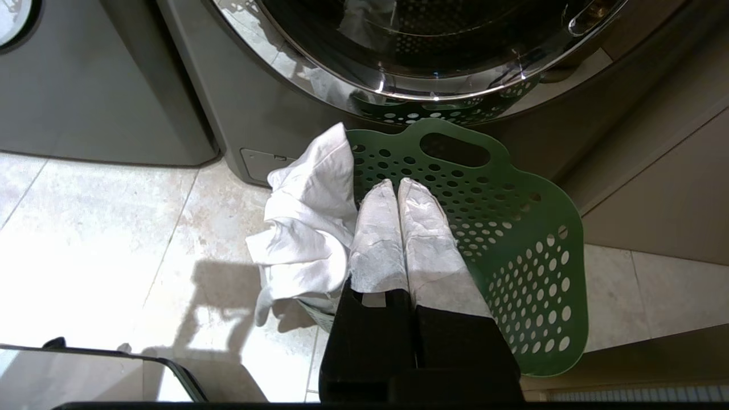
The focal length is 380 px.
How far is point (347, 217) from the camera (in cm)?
59.5
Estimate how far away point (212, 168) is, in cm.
85.8
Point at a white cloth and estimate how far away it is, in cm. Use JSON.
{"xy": [297, 249], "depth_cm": 43.8}
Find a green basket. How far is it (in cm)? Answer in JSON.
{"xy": [515, 222], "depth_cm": 63.0}
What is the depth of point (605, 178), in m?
0.655
